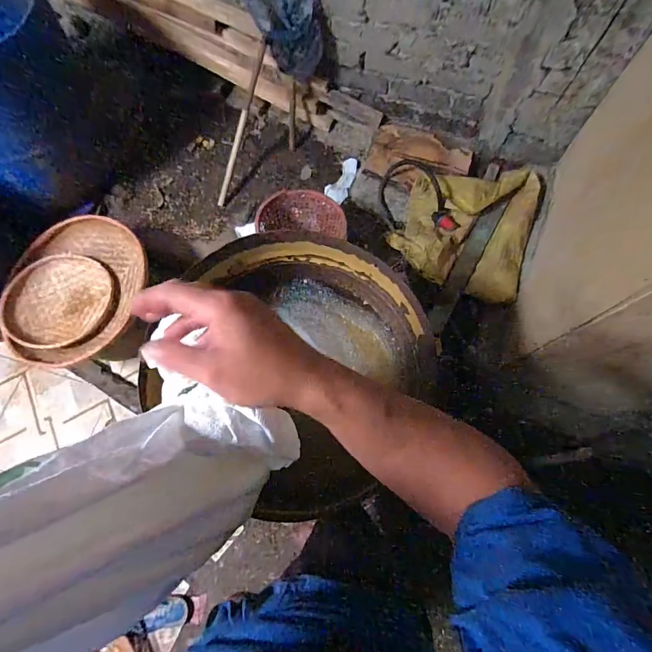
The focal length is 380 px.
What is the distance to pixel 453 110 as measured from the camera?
1449mm

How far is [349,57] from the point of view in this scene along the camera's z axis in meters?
1.40

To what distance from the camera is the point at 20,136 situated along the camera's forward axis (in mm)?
1277

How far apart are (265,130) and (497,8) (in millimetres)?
952

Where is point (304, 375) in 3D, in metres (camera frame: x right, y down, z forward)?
(-0.015, 0.034, 0.260)

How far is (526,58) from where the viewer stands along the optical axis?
3.913ft

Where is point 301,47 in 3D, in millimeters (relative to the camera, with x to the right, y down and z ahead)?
(-90, -1013, 1400)

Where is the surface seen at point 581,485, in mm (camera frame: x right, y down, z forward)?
(644, 402, 941)

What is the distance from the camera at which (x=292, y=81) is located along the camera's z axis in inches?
58.99

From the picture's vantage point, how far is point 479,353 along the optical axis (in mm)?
1337

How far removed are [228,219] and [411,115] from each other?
84.5cm

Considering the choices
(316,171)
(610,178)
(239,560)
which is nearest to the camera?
(610,178)

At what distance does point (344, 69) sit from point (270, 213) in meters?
0.65

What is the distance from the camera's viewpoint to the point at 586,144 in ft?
3.98

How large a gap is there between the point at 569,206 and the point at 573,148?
26.4cm

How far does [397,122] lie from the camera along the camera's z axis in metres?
1.55

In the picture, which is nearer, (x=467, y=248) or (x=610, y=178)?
(x=610, y=178)

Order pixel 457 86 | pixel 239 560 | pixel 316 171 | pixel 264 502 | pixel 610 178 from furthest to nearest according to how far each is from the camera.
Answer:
1. pixel 316 171
2. pixel 457 86
3. pixel 239 560
4. pixel 610 178
5. pixel 264 502

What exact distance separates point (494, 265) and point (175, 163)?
1401 millimetres

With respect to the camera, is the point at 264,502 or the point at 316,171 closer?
the point at 264,502

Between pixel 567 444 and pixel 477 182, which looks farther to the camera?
pixel 477 182

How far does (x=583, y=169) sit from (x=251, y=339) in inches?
52.39

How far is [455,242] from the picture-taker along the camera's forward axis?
143.3 centimetres
